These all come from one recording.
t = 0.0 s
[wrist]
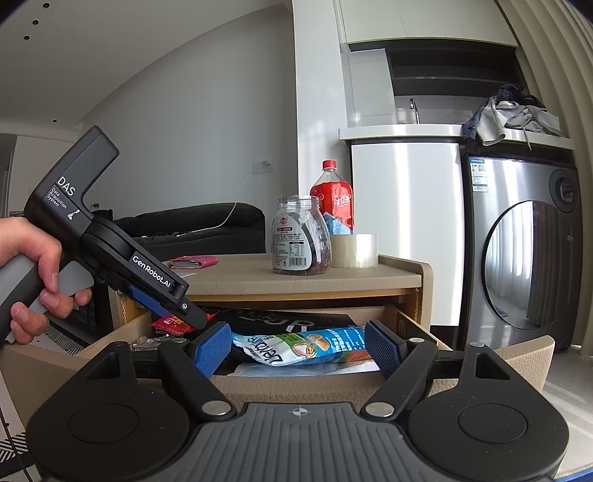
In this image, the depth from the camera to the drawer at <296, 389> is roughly 11.2 cm.
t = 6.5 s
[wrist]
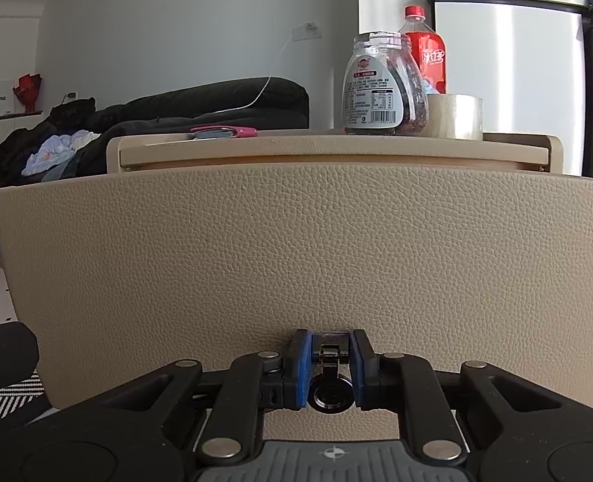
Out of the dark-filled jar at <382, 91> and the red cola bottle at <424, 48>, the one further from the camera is the red cola bottle.
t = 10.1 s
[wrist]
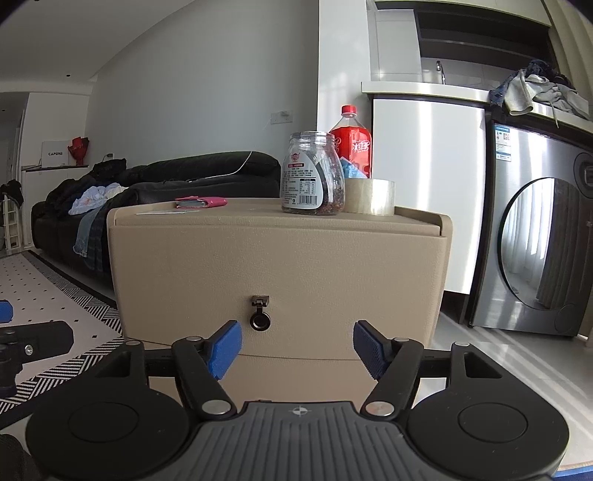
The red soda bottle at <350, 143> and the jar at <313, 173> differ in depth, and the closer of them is the jar.
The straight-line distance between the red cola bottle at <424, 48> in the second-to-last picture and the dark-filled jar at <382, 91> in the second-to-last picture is 22.2 cm.
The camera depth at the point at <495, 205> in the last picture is 80.5 cm.
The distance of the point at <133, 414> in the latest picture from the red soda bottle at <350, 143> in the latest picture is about 52.4 cm.
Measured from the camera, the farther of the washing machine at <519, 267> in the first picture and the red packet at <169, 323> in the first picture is the washing machine.
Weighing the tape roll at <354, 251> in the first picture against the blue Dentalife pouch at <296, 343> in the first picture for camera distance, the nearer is the blue Dentalife pouch.
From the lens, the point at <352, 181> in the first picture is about 113.8 cm away.
